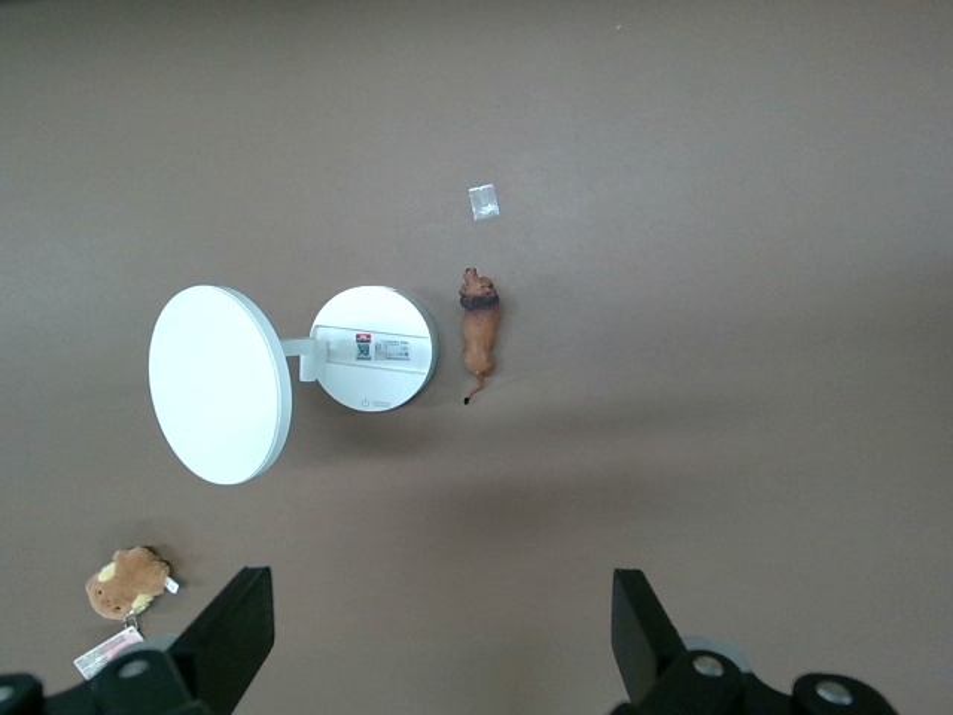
From where the picture was taken, the orange-tan fuzzy toy is about 23.5 inches away.
To grasp the orange-tan fuzzy toy, the gripper must open about 3.3 inches.
